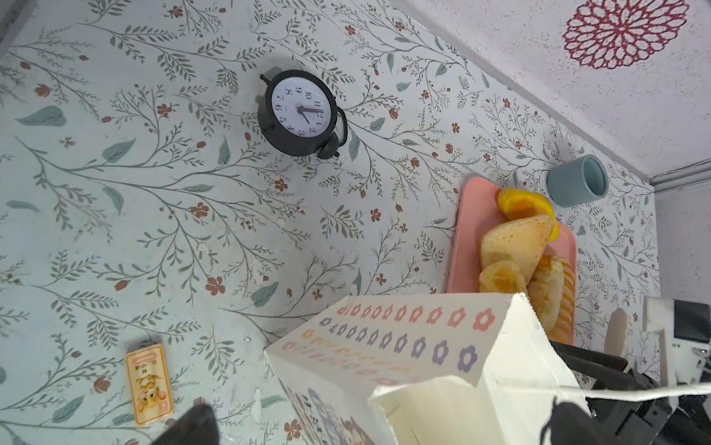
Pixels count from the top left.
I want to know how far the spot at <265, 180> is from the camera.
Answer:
432 mm
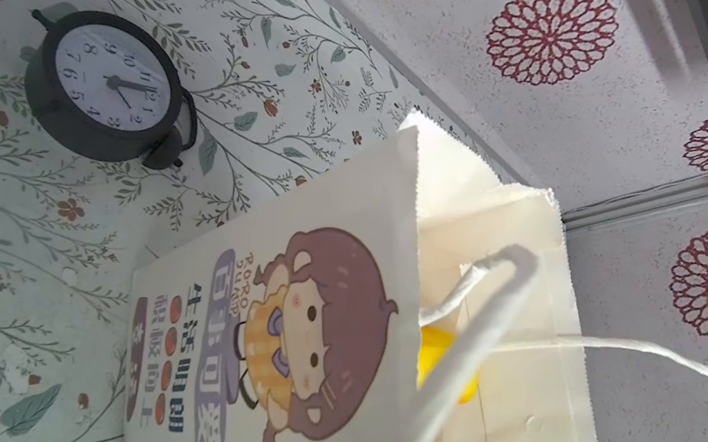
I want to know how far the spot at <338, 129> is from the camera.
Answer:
532 mm
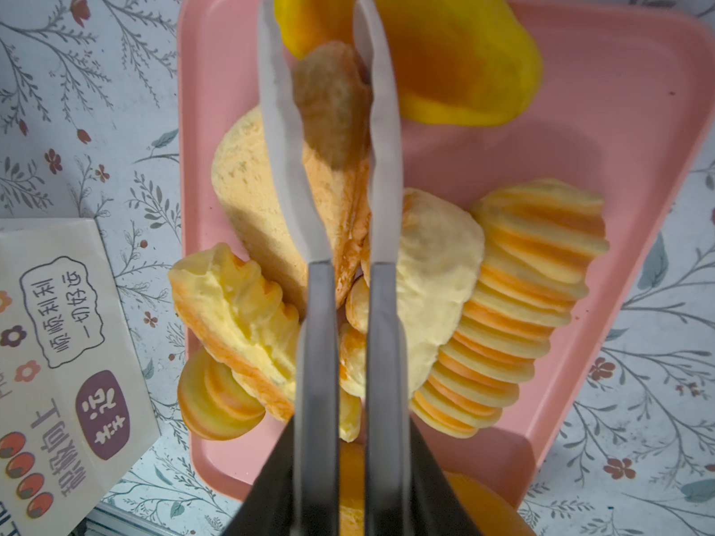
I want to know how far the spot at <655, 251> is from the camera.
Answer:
165 mm
